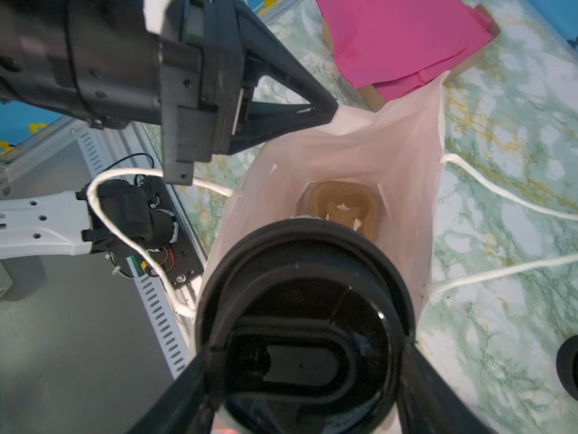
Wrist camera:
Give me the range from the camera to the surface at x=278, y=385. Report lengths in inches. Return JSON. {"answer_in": 3.4}
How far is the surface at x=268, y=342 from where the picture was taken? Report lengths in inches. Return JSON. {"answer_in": 3.4}
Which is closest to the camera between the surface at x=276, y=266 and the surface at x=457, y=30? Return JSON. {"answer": "surface at x=276, y=266"}
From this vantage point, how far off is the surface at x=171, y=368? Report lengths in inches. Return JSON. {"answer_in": 16.5}
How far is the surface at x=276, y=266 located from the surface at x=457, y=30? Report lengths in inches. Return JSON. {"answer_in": 19.7}
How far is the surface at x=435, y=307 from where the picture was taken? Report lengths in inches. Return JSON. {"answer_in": 14.3}
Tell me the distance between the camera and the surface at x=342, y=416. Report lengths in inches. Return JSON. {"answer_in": 3.4}
